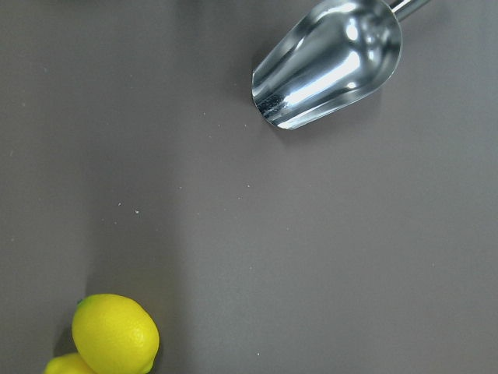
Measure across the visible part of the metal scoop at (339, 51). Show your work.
Physical size ≈ 9.4 cm
Opposite edges: (305, 17), (376, 88)
Size in pixels = sqrt((376 - 305)^2 + (88 - 17)^2) = 100 px
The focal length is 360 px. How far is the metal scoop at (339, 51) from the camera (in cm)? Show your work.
Distance from the camera = focal length * physical size / size in pixels = 360 * 9.4 / 100 = 33.8 cm
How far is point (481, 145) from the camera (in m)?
0.382
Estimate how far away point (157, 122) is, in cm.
36.7
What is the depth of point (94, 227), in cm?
37.1
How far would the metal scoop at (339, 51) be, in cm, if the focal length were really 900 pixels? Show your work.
Distance from the camera = focal length * physical size / size in pixels = 900 * 9.4 / 100 = 84.6 cm
